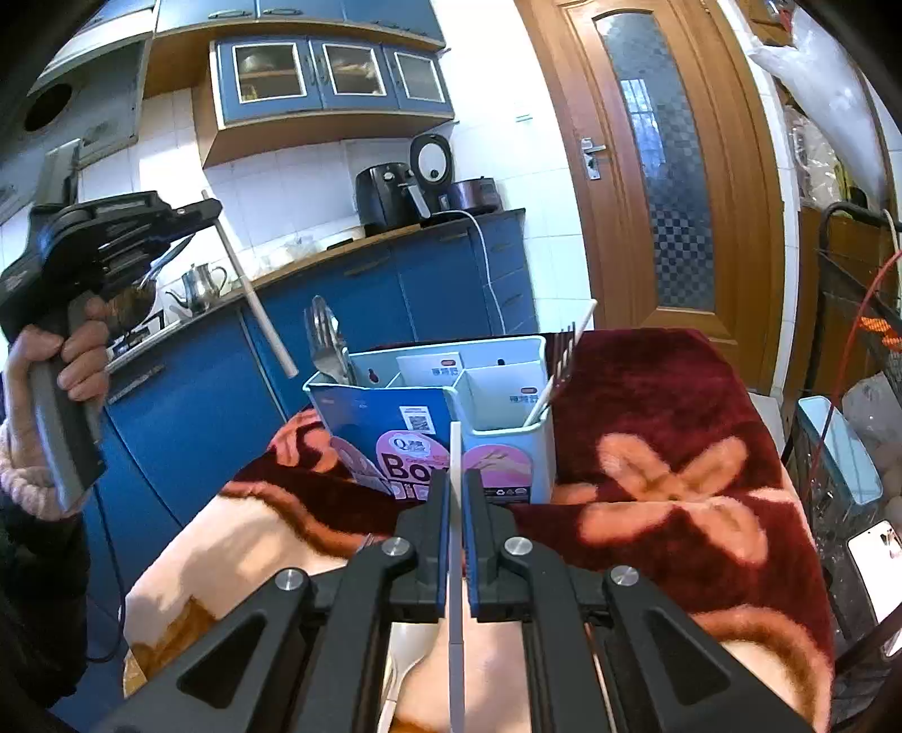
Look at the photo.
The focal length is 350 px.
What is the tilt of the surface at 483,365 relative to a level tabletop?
78 degrees
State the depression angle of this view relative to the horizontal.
23 degrees
